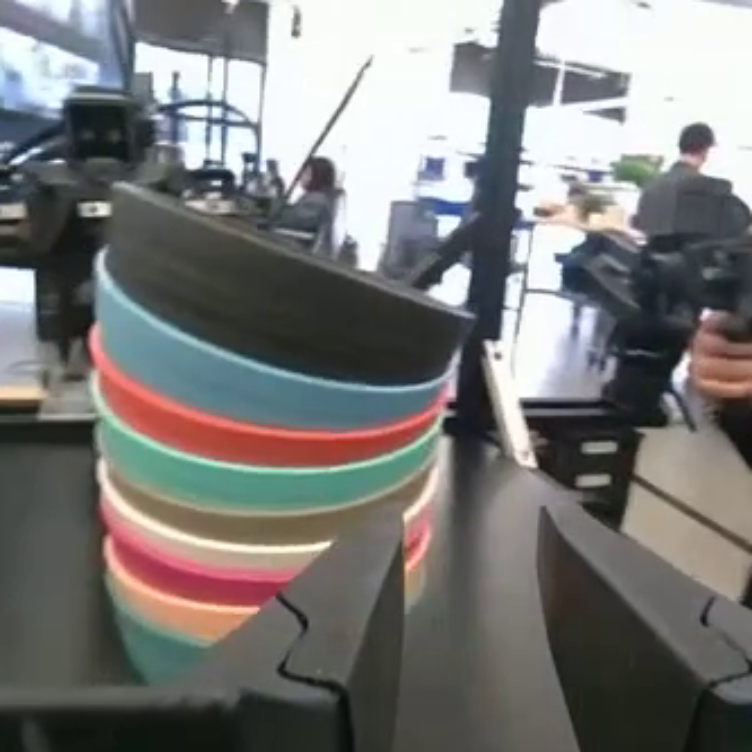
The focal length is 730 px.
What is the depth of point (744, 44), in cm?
429.0
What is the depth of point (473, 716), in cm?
36.9
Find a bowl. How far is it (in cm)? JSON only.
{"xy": [274, 303], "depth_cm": 24.7}
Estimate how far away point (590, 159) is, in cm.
486.8
